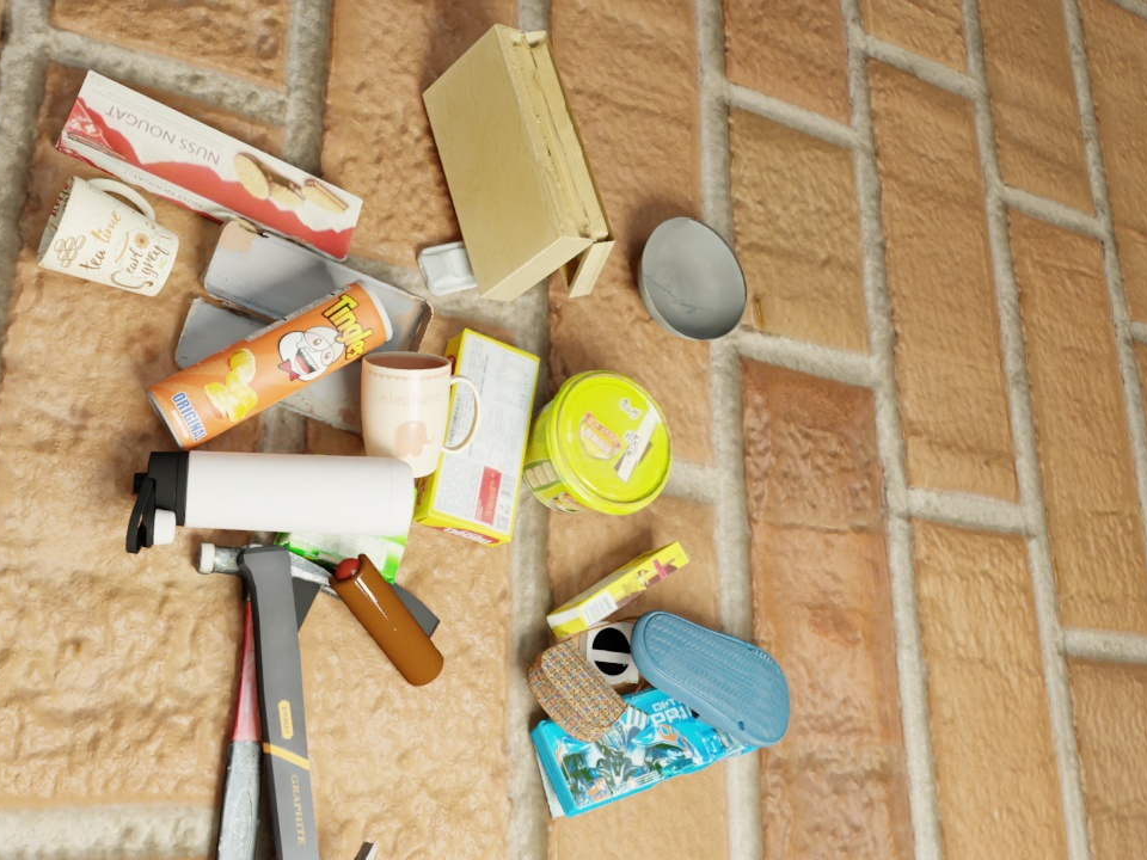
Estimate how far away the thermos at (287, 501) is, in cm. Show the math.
Opposite edges: (135, 501), (414, 501)
Real size parallel to the image plane ≈ 23.4 cm
Size in pixels = 414 − 135 = 279 px
Focal length ≈ 1100 px
Depth = focal length × real size ÷ size in pixels = 1100 × 23.4 ÷ 279 = 92.3 cm
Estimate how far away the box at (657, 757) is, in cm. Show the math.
Opposite edges: (551, 815), (756, 747)
Real size parallel to the image plane ≈ 21.5 cm
Size in pixels = √((756 − 551)² + (815 − 747)²) = 216 px
Depth = focal length × real size ÷ size in pixels = 1100 × 21.5 ÷ 216 = 109.5 cm
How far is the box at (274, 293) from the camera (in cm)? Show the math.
Opposite edges: (208, 265), (417, 348)
Real size parallel to the image plane ≈ 21.0 cm
Size in pixels = √((417 − 208)² + (348 − 265)²) = 225 px
Depth = focal length × real size ÷ size in pixels = 1100 × 21.0 ÷ 225 = 102.7 cm
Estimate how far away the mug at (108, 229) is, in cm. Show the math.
Opposite edges: (49, 216), (177, 252)
Real size parallel to the image plane ≈ 11.6 cm
Size in pixels = √((177 − 49)² + (252 − 216)²) = 133 px
Depth = focal length × real size ÷ size in pixels = 1100 × 11.6 ÷ 133 = 95.9 cm
